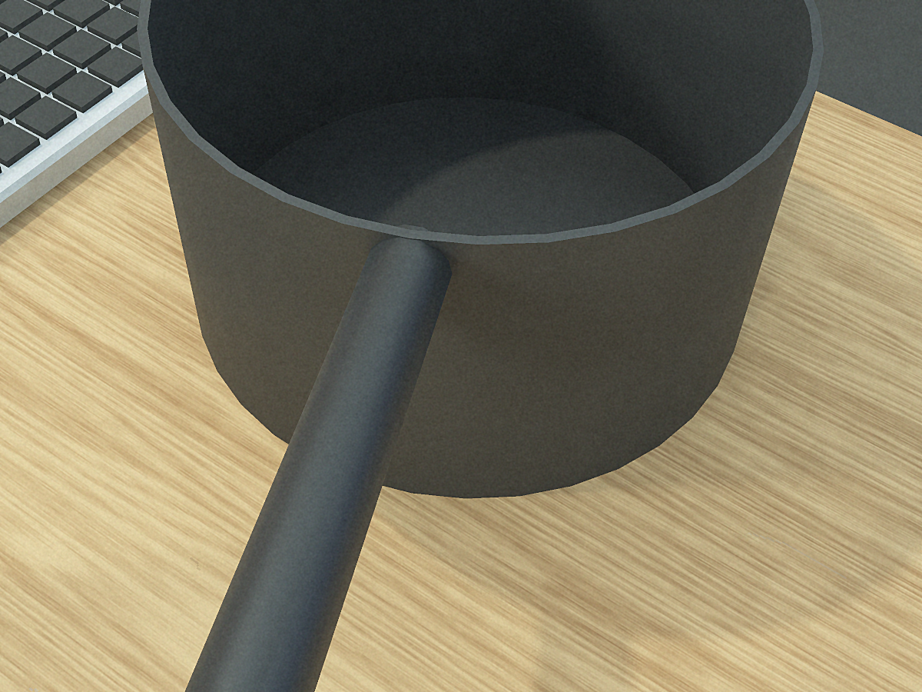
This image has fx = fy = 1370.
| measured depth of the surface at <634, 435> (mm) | 426 |
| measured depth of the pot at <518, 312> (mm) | 360 |
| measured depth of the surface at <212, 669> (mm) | 236 |
